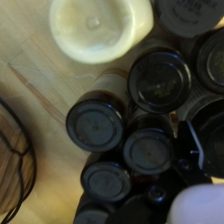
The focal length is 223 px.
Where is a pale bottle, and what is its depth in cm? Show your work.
Location: (101, 27)
Opposite edges: (51, 32), (149, 32)
Size in the image = 149 − 51 = 98 px
Physical size ≈ 5.0 cm
Depth = focal length × physical size ÷ size in the image = 223 × 5.0 ÷ 98 = 11.4 cm
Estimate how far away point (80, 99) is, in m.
0.167
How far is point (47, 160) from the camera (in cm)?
30.8
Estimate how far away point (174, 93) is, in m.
0.151
